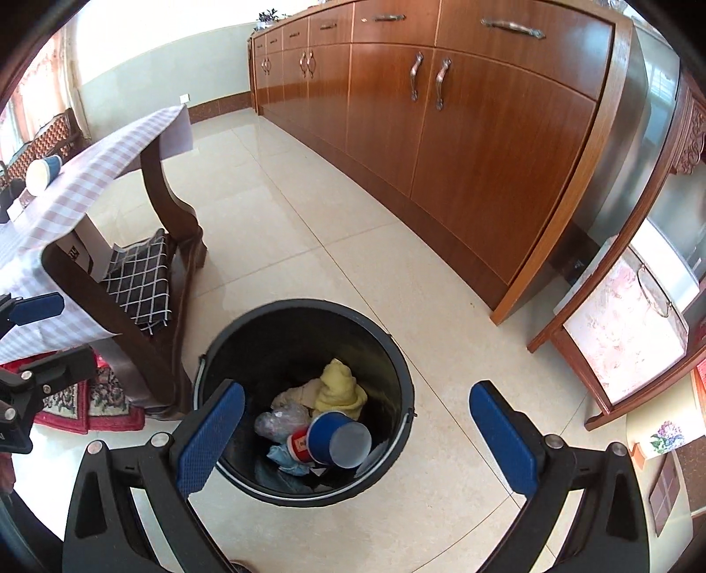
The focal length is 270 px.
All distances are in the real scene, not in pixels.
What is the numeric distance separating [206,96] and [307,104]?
1.733 metres

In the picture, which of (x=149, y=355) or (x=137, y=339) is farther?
(x=149, y=355)

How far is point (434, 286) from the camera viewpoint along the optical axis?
0.694 metres

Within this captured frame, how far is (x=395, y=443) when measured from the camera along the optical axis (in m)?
0.237

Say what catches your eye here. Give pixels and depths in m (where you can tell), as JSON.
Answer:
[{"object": "red cup", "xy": [299, 443], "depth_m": 0.357}, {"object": "checked tablecloth", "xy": [110, 149]}, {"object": "yellow cloth", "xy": [339, 388], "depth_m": 0.393}, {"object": "black bin", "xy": [399, 366], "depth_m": 0.295}, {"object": "blue paper cup", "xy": [337, 438], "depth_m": 0.327}]

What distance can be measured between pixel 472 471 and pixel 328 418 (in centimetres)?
31.5

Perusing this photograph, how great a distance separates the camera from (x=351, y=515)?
37.0 centimetres

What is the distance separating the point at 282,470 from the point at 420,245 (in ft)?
2.265

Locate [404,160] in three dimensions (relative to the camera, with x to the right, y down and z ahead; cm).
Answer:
(13.8, -41.1, 68.6)

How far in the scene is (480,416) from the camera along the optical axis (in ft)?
0.309

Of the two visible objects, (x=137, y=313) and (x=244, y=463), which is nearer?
(x=244, y=463)

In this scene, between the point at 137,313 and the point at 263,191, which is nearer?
the point at 137,313

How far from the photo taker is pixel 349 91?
2.372 ft

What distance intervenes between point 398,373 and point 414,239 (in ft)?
1.965

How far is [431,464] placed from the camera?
0.430 meters

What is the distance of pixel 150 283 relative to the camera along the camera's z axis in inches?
19.68

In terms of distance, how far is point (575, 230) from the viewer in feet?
1.464

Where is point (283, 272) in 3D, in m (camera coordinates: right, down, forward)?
(-0.193, -0.085, 0.696)
